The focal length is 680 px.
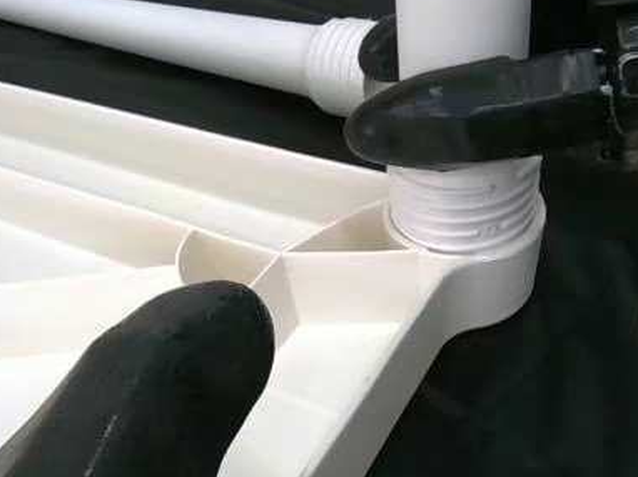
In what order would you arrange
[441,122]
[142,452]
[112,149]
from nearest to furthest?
1. [142,452]
2. [441,122]
3. [112,149]

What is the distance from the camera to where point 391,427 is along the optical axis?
186 mm

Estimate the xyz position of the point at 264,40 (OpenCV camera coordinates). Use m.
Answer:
(-0.023, -0.087, 0.307)

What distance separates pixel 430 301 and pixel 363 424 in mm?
40

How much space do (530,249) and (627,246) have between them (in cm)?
6.7

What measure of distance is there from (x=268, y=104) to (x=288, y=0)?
0.538 ft

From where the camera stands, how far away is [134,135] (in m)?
0.268

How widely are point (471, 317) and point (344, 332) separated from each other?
0.127 feet

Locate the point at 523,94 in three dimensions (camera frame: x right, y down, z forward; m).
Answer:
(0.047, -0.033, 0.153)

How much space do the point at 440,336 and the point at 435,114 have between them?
0.241 feet

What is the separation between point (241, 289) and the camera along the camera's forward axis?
9.9 centimetres

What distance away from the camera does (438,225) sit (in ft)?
0.622

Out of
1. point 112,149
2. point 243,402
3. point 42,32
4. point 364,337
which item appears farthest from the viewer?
point 42,32

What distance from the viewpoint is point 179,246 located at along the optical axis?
227 mm

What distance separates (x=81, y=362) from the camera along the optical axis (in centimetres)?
7.3

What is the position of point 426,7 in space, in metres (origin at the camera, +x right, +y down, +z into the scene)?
(0.025, -0.053, 0.157)

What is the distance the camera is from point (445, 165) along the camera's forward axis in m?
0.166

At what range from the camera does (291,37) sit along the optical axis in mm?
296

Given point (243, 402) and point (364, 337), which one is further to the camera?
point (364, 337)

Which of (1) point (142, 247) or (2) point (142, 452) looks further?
(1) point (142, 247)

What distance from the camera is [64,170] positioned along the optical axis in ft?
0.941

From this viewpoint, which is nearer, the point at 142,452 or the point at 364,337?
the point at 142,452

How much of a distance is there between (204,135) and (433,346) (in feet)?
0.368
